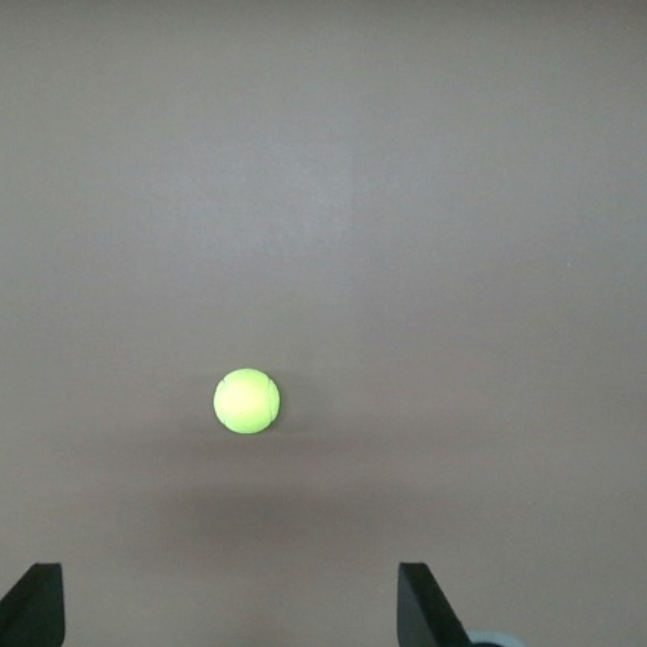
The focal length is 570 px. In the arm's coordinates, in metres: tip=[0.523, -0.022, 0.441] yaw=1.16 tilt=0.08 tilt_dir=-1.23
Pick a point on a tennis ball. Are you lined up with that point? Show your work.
Tennis ball: at (246, 403)
Going straight down, the gripper lands at: (283, 356)
Offset right in the image ≈ -0.034 m
Offset up in the image ≈ -0.039 m
Image right, in the arm's axes = (cos(yaw), sin(yaw)) = (cos(1.16), sin(1.16)) = (0.399, 0.917)
Image up, in the arm's axes = (-sin(yaw), cos(yaw)) = (-0.917, 0.399)
Move = offset right × image right + offset up × image up = -0.034 × (0.399, 0.917) + (-0.039) × (-0.917, 0.399) = (0.022, -0.047) m
New position = tip + move = (0.523, -0.022) + (0.022, -0.047) = (0.545, -0.069) m
Distance to move = √(0.022² + (-0.047)²) = 0.052 m
Lined up (within 0.02 m)? 0.052 ≥ 0.02, so no
